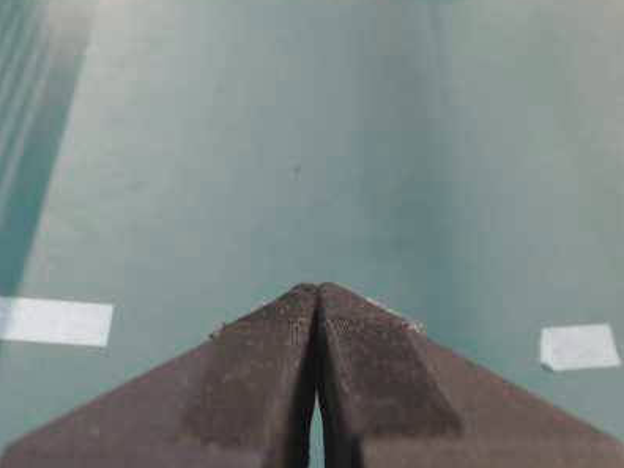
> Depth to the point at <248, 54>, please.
It's roughly 43.1 centimeters from the lens.
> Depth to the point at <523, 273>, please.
It's roughly 35.4 centimeters from the lens.
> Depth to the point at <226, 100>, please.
It's roughly 40.7 centimeters from the lens.
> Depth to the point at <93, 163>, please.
It's roughly 37.3 centimeters from the lens.
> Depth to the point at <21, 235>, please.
It's roughly 34.3 centimeters from the lens.
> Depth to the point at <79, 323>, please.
It's roughly 31.8 centimeters from the lens.
